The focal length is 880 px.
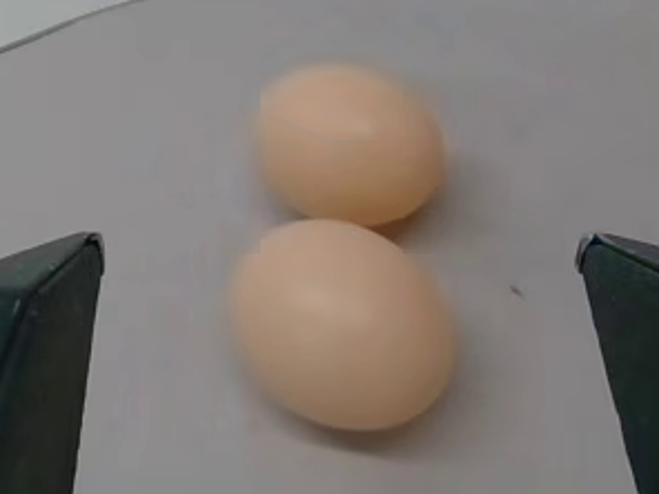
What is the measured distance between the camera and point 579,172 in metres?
0.223

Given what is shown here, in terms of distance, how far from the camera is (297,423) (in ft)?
0.610

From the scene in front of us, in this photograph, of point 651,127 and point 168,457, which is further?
point 651,127

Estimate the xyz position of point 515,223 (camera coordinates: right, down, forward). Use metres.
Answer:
(0.044, -0.006, 0.215)

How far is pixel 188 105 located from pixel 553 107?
10.7 centimetres

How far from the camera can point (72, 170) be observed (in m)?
0.254

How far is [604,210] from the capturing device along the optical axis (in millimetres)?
213

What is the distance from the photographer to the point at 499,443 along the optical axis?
177 mm

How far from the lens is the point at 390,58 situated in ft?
0.874

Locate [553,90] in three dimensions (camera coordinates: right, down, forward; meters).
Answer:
(0.061, -0.043, 0.245)

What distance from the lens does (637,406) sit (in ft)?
0.310

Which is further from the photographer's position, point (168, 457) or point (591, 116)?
point (591, 116)

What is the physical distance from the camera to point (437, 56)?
10.38 inches

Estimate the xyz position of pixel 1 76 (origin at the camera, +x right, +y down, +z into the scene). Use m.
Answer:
(-0.114, -0.059, 0.294)

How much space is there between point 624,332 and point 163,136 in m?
0.185

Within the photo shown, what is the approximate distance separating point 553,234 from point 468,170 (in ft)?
0.099

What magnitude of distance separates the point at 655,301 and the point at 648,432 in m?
0.013

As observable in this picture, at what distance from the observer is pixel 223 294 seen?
212 millimetres

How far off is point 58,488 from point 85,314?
0.81 inches

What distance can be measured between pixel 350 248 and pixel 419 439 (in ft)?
0.139

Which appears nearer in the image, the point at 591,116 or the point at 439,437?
the point at 439,437
